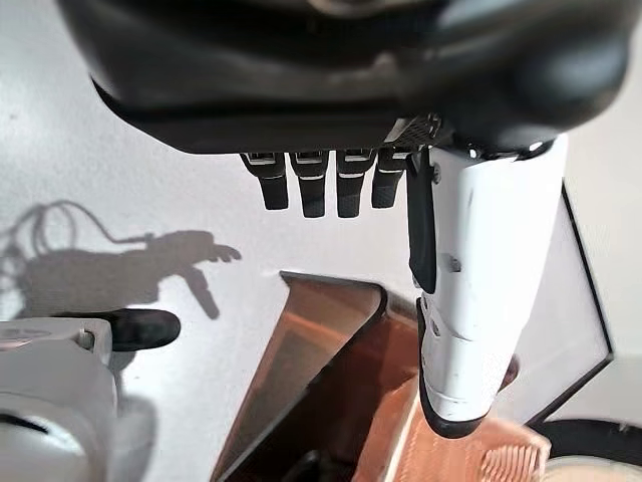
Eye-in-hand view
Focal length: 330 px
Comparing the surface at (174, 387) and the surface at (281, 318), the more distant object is the surface at (281, 318).
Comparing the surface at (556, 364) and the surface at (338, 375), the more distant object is the surface at (556, 364).
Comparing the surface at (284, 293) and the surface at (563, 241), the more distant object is the surface at (563, 241).
